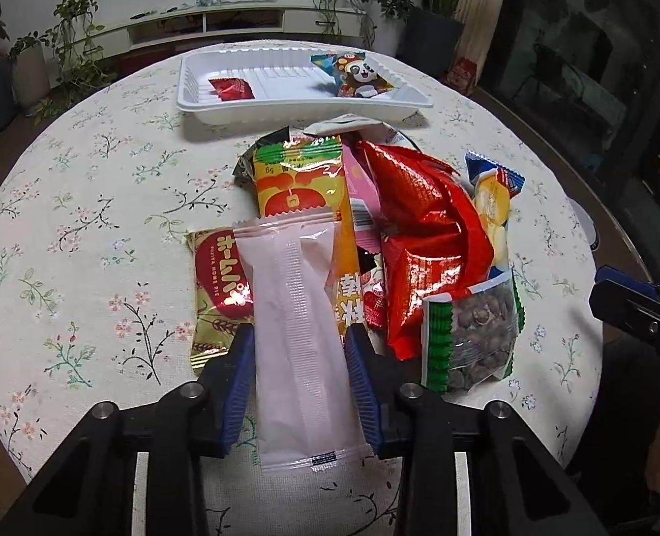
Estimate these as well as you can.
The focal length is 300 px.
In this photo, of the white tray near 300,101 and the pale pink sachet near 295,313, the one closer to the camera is the pale pink sachet.
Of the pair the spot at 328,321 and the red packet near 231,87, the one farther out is the red packet near 231,87.
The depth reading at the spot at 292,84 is 320 mm.
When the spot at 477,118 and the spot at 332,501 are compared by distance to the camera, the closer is the spot at 332,501.
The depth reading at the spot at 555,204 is 277 mm.
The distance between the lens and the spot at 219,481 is 99 mm.
